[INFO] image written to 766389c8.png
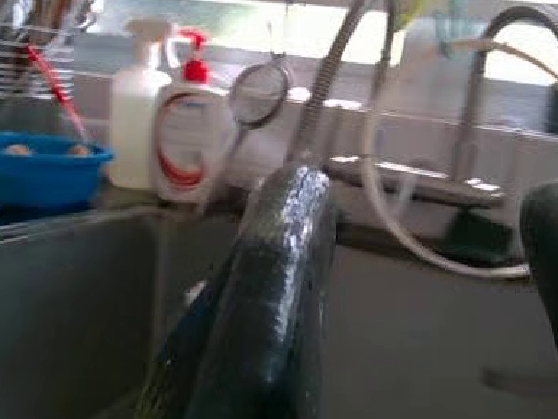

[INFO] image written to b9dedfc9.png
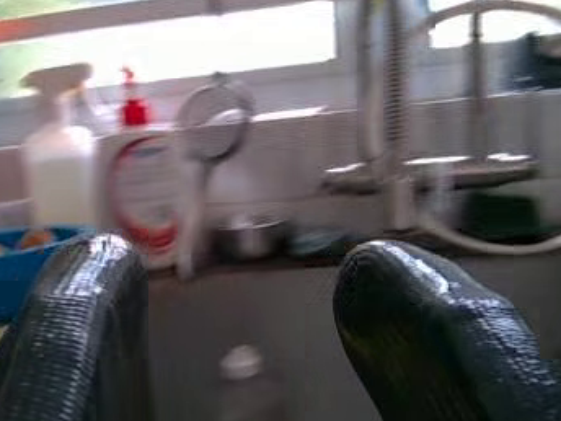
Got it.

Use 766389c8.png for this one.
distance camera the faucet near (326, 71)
17.3 inches.

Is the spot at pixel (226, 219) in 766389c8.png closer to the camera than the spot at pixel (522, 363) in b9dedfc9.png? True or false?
False.

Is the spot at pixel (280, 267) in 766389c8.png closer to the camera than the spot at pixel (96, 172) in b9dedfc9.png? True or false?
True.

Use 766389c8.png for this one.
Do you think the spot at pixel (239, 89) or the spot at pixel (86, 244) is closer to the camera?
The spot at pixel (86, 244).

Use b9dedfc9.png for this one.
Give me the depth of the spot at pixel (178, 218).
23.6 inches.

